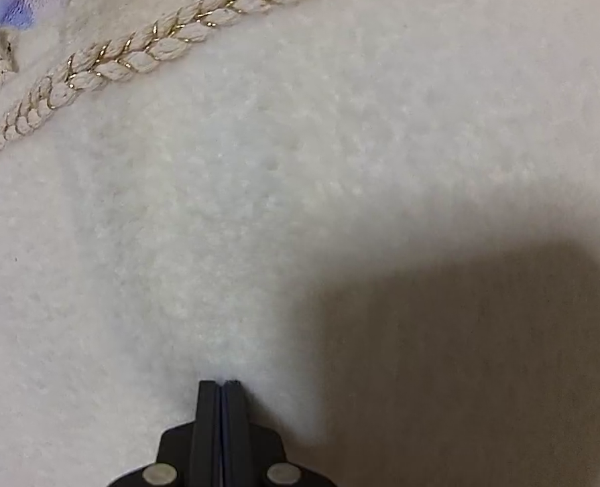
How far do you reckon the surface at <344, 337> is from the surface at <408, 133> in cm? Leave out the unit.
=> 5.2
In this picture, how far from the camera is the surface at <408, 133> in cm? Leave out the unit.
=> 9.4
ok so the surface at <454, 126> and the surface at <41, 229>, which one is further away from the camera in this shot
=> surface at <41, 229>
